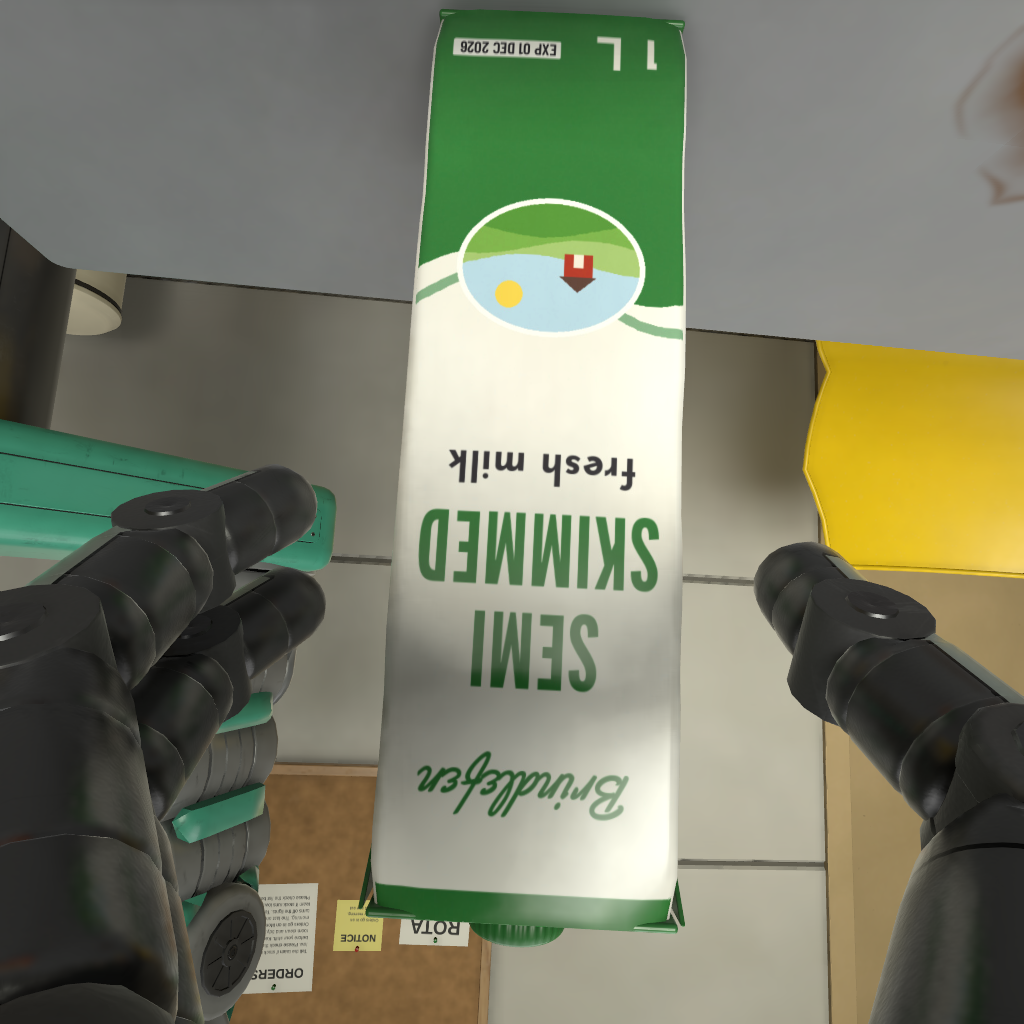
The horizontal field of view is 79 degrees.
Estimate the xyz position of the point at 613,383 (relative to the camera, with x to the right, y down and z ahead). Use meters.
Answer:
(0.024, -0.030, 0.148)

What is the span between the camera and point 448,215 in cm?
15.5

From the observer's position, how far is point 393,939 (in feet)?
4.387

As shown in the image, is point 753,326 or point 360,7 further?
point 753,326

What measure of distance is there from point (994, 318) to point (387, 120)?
0.306 meters

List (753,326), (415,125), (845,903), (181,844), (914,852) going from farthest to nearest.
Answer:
(914,852), (845,903), (181,844), (753,326), (415,125)

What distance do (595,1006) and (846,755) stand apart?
80.8cm

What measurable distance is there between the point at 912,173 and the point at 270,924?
161.4cm

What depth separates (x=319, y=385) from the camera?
151.0 cm

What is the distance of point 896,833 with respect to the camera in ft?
5.435

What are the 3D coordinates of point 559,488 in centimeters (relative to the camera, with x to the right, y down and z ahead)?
(1.1, -0.5, 14.4)

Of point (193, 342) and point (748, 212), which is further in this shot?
point (193, 342)

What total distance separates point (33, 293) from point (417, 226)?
1.254ft

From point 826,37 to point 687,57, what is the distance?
0.036 meters

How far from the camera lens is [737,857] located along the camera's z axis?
1.450 metres

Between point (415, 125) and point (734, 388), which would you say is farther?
point (734, 388)

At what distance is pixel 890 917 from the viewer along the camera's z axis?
5.327 ft

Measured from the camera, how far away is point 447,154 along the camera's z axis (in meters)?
0.157

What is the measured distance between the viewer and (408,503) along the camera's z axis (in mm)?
144

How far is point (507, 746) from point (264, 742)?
0.517m

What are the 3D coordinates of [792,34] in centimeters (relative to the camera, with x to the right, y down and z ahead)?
(7.5, -12.8, 16.8)

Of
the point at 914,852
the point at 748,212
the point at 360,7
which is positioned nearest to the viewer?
the point at 360,7

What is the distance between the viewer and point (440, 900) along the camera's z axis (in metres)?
0.132
